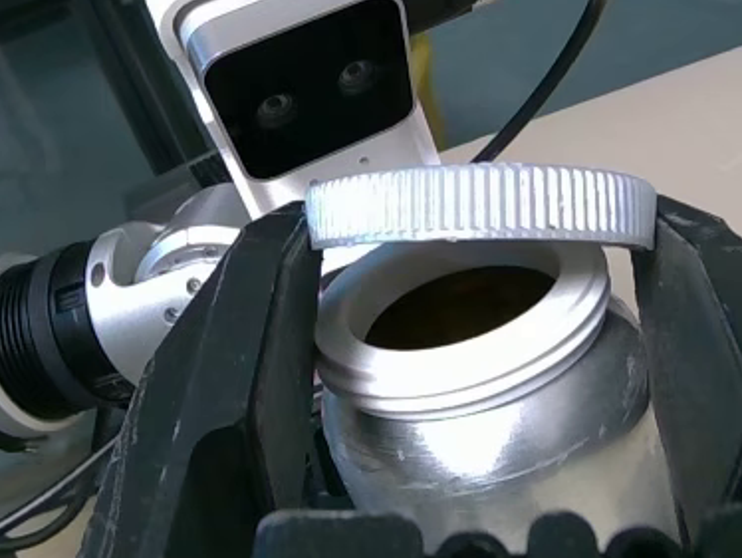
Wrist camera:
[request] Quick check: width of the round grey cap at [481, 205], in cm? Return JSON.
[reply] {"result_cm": 1.1}
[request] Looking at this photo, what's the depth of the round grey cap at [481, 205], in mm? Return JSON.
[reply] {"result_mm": 115}
